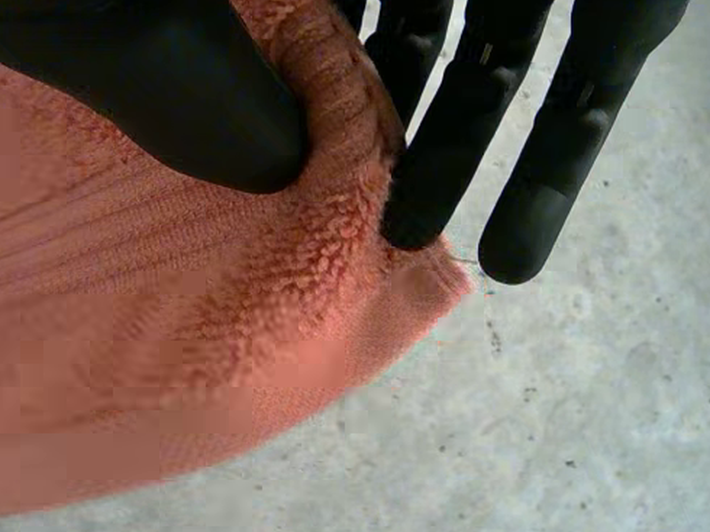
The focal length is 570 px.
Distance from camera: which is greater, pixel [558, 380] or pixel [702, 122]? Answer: pixel [702, 122]
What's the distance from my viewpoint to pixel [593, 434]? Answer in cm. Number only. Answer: 68.9
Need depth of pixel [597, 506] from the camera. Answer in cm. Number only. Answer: 67.7
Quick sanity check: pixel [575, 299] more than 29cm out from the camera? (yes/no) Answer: yes
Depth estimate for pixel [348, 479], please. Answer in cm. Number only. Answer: 57.1
